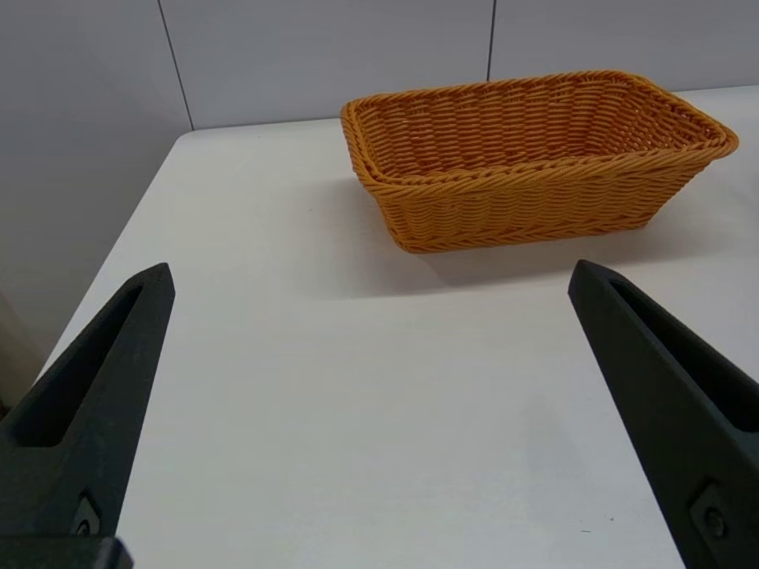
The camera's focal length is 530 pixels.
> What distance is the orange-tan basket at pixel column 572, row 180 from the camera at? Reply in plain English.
The orange-tan basket at pixel column 572, row 180 sits 39.1 centimetres from the camera.
